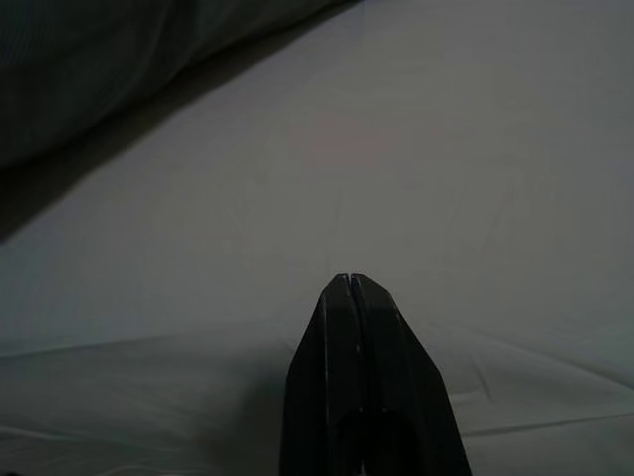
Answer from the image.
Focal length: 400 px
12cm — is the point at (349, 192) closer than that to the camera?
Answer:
No.
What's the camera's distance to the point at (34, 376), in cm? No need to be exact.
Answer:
Roughly 14cm.
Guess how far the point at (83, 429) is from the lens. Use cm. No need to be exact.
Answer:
Roughly 14cm.
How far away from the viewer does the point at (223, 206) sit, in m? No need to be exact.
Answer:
Roughly 0.18m.
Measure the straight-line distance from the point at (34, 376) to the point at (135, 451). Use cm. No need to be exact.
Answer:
Roughly 4cm.
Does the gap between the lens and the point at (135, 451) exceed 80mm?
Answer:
Yes.
